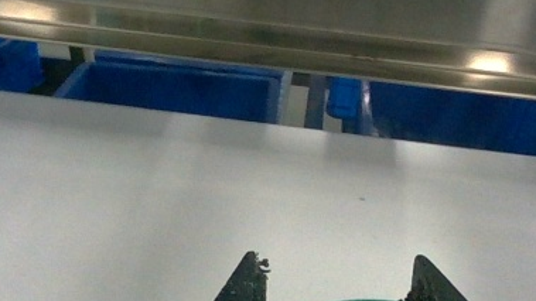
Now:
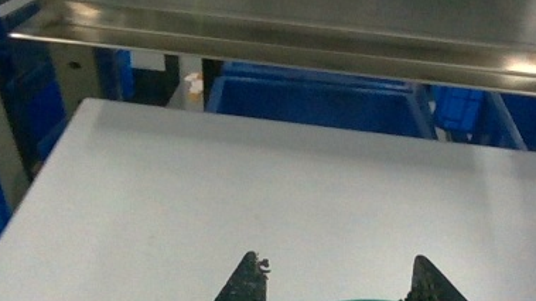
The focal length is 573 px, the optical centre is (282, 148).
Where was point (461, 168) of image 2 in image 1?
[132, 134]
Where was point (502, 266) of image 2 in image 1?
[110, 227]
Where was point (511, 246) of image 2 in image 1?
[133, 208]
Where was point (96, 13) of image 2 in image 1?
out of view
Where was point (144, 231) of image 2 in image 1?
out of view
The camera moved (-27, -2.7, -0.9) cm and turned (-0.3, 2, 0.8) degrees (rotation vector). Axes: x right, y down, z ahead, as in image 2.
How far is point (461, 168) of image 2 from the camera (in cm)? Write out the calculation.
Match in image 1: (132, 134)
Lens distortion: small
With the camera's turn undone = (132, 134) rotated by (0.3, -2, -0.8) degrees = (110, 133)
Disparity in x = 110 - 461 = -351 px
Pixels from centre = 110 - 282 = -172 px
Depth = (focal length * move right - pixels from centre * move ahead) / disparity = (573 * (-27) - (-172) * (-0.9)) / (-351) = (-15471 - 154.8) / (-351) = -15625.8 / (-351) = 44.5 cm
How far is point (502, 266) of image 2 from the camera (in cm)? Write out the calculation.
Match in image 1: (110, 227)
Lens distortion: small
With the camera's turn undone = (110, 227) rotated by (0.3, -2, -0.8) degrees = (89, 227)
Disparity in x = 89 - 502 = -413 px
Pixels from centre = 89 - 282 = -193 px
Depth = (focal length * move right - pixels from centre * move ahead) / disparity = (573 * (-27) - (-193) * (-0.9)) / (-413) = (-15471 - 173.7) / (-413) = -15644.7 / (-413) = 37.9 cm
